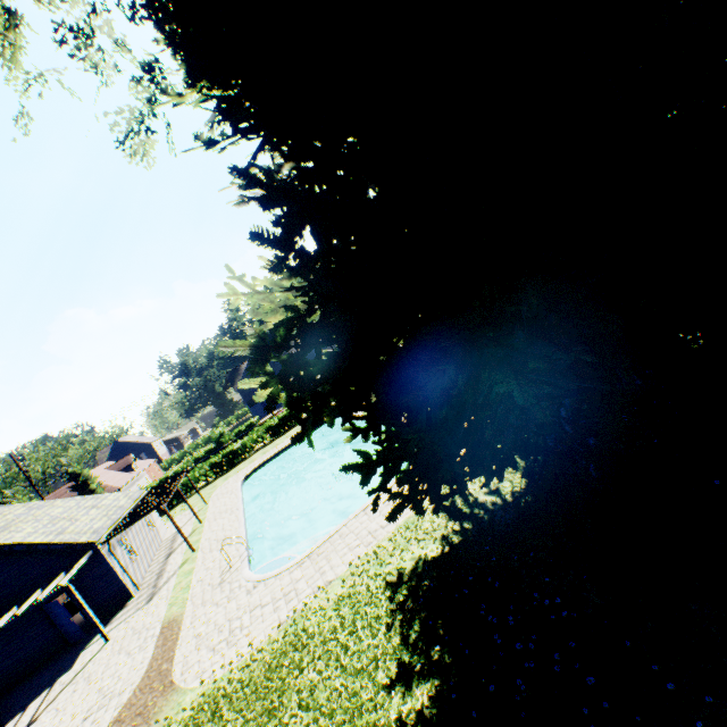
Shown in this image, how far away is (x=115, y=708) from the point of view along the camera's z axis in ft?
34.8

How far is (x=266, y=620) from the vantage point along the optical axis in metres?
10.4

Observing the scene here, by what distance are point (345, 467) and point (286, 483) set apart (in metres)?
27.9

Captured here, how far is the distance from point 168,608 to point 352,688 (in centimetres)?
1169

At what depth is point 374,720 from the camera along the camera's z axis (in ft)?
20.3

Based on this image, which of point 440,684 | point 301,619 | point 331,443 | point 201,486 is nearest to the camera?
point 440,684

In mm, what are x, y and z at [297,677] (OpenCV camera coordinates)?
(-1453, 6869, 7949)

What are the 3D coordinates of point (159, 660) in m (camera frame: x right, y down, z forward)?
(-6.53, 9.51, 11.64)

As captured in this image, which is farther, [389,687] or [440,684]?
[389,687]

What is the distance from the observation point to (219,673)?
9492 mm

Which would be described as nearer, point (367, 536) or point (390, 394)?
point (390, 394)

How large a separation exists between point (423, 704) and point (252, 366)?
6.22 meters

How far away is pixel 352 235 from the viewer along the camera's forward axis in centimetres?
480

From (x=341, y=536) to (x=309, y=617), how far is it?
124 inches

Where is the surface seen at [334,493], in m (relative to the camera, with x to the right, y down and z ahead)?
(-1.83, 8.22, 22.98)

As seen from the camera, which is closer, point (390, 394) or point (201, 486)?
point (390, 394)

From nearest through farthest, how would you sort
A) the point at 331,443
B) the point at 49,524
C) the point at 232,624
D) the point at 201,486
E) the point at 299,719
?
the point at 299,719 → the point at 232,624 → the point at 49,524 → the point at 331,443 → the point at 201,486

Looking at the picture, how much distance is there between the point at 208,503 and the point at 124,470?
43.8 metres

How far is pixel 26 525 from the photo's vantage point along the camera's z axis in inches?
730

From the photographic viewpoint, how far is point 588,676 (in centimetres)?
513

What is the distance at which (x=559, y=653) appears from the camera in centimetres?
560

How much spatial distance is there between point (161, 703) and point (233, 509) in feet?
44.2

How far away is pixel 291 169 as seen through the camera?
8.35 m
